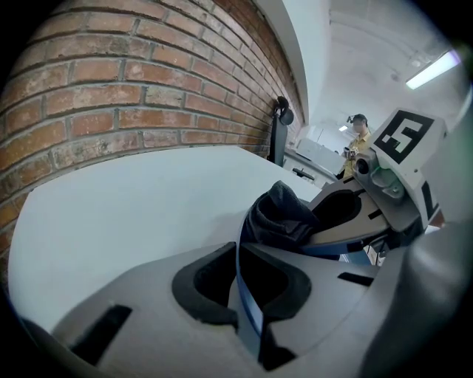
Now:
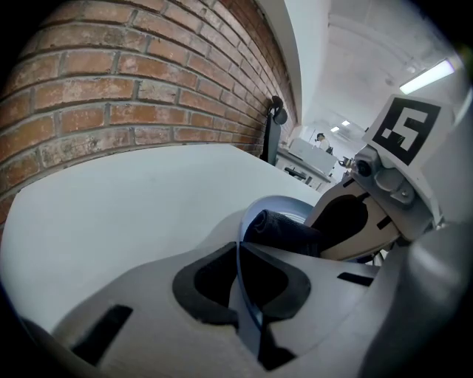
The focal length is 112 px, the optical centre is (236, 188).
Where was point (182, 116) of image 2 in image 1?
[188, 119]
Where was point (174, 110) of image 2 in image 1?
[181, 113]
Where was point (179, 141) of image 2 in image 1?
[186, 143]
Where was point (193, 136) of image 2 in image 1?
[199, 138]
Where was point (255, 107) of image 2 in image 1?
[260, 108]
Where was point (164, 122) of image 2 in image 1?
[171, 125]
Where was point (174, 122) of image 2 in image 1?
[181, 125]
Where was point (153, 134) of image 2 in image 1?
[161, 137]
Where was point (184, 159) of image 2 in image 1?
[191, 161]
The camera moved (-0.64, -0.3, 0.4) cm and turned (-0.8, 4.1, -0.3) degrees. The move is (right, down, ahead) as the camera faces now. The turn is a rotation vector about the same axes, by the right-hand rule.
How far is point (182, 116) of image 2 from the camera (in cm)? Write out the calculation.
Same point in image 1: (188, 119)
Lens distortion: too large to triangulate
Estimated depth ≈ 30.1 cm
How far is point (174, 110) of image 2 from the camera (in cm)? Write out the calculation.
Same point in image 1: (181, 113)
Lens distortion: too large to triangulate
Estimated depth ≈ 26.9 cm
